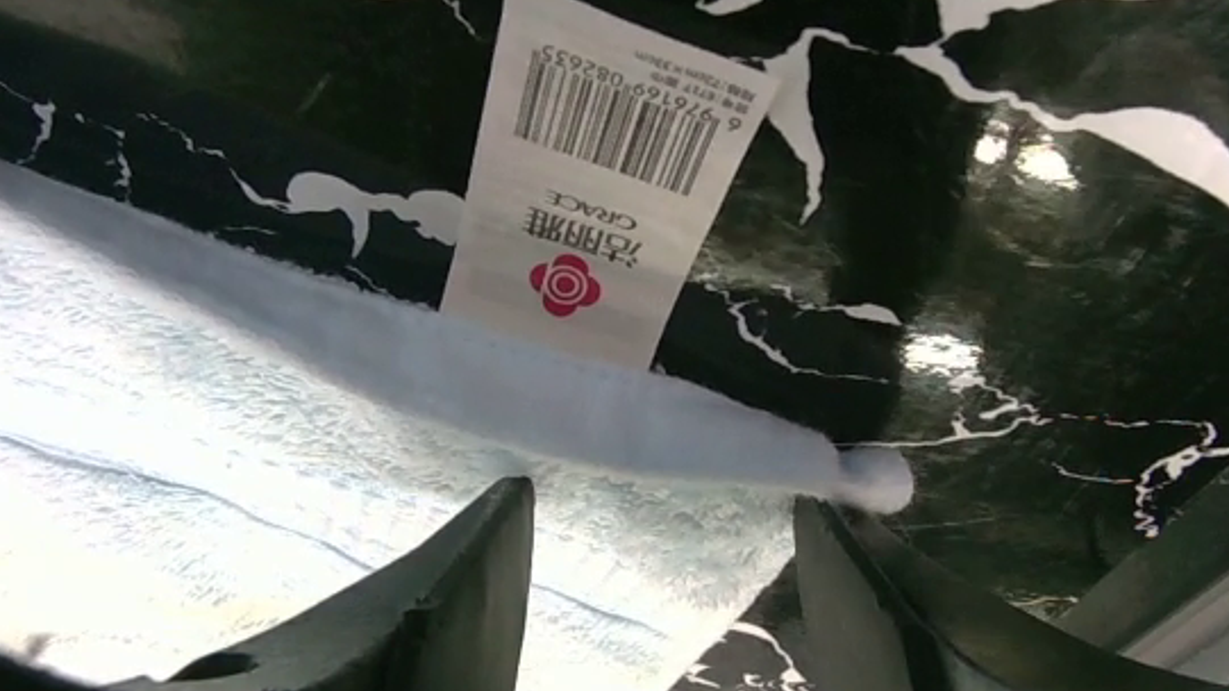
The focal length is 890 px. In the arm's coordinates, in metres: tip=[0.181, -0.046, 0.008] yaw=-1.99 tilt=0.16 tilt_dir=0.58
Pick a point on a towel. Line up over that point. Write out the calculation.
Towel: at (196, 433)
Where the gripper would land: (661, 500)
Error right in the picture ≈ -0.080 m
Error up in the picture ≈ 0.007 m
Picture right, in the arm's axes = (cos(yaw), sin(yaw)) = (cos(-1.99), sin(-1.99)) = (-0.407, -0.913)
Picture up, in the arm's axes = (-sin(yaw), cos(yaw)) = (0.913, -0.407)
Move = error right · picture right + error up · picture up = -0.080 · (-0.407, -0.913) + 0.007 · (0.913, -0.407) = (0.039, 0.070) m
New position = tip + move = (0.181, -0.046) + (0.039, 0.070) = (0.220, 0.024) m
Distance to move = √(0.039² + 0.070²) = 0.080 m
Lined up before moving (within 0.02 m)? 0.080 ≥ 0.02, so no
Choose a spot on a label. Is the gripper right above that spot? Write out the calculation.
Label: at (621, 126)
Where the gripper would land: (661, 500)
Error right in the picture ≈ -0.004 m
Error up in the picture ≈ 0.067 m
Picture right, in the arm's axes = (cos(yaw), sin(yaw)) = (cos(-1.99), sin(-1.99)) = (-0.407, -0.913)
Picture up, in the arm's axes = (-sin(yaw), cos(yaw)) = (0.913, -0.407)
Move = error right · picture right + error up · picture up = -0.004 · (-0.407, -0.913) + 0.067 · (0.913, -0.407) = (0.063, -0.024) m
New position = tip + move = (0.181, -0.046) + (0.063, -0.024) = (0.244, -0.070) m
Distance to move = √(0.063² + (-0.024)²) = 0.067 m
Lined up (within 0.02 m)? 0.067 ≥ 0.02, so no
